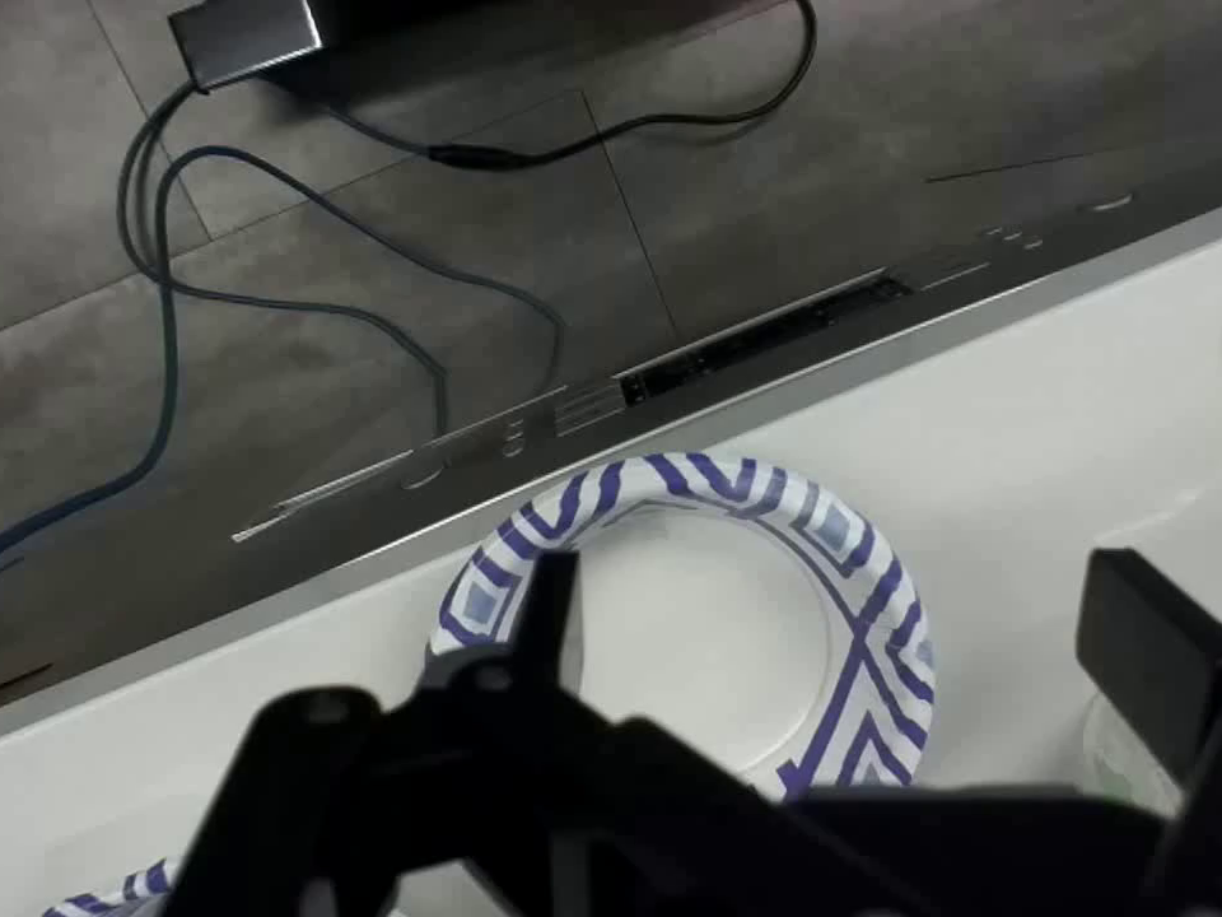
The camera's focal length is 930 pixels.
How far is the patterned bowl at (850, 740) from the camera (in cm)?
27.7
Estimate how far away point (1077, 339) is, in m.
0.29
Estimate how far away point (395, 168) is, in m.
1.05
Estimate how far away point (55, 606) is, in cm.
114.7
